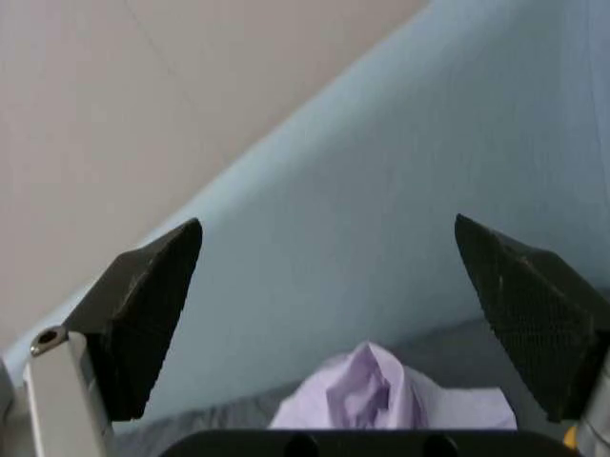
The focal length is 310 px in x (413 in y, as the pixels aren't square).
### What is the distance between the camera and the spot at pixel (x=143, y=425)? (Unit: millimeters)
963 mm

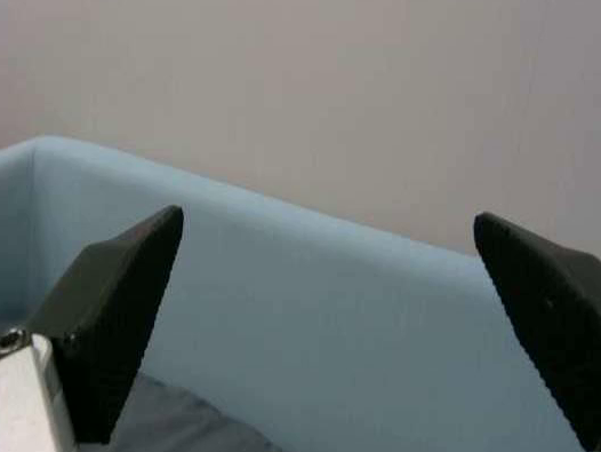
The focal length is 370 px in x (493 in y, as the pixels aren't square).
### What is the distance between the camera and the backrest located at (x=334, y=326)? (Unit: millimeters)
393 mm

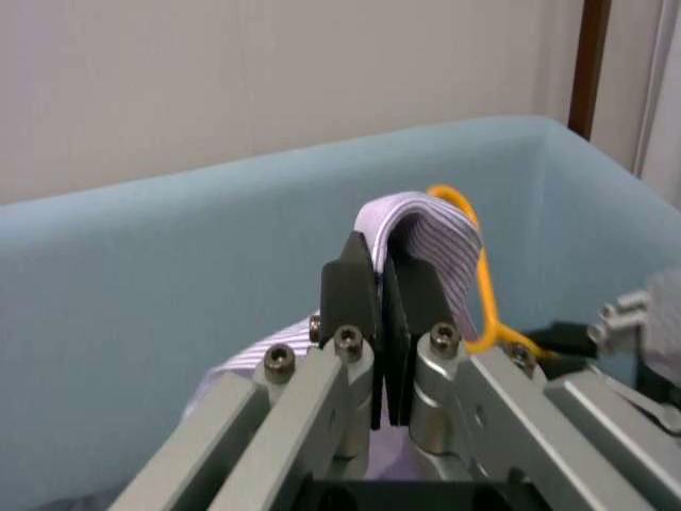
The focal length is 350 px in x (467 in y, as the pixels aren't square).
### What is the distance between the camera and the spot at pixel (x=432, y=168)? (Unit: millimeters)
628 mm

